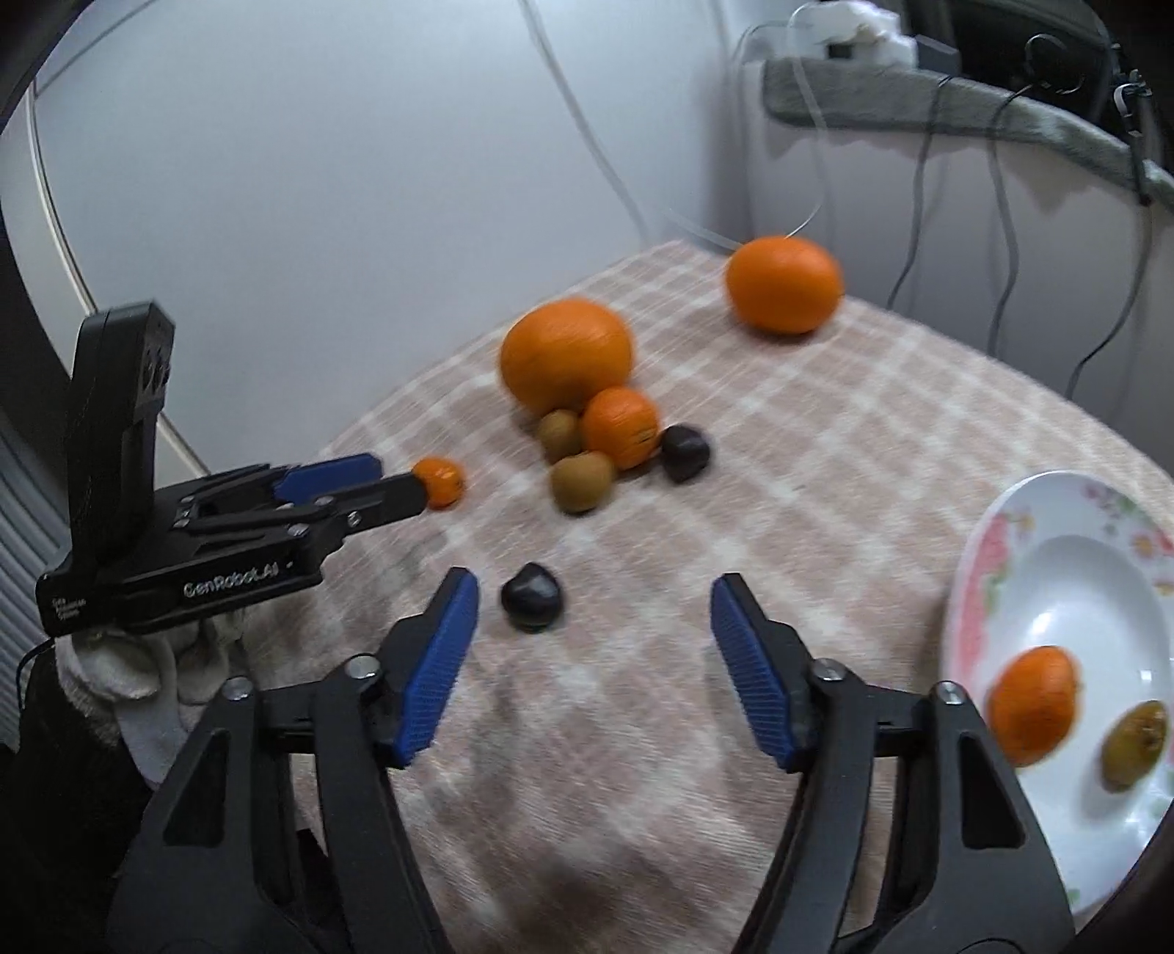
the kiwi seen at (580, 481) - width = 2.8cm
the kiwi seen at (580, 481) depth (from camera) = 19.0cm
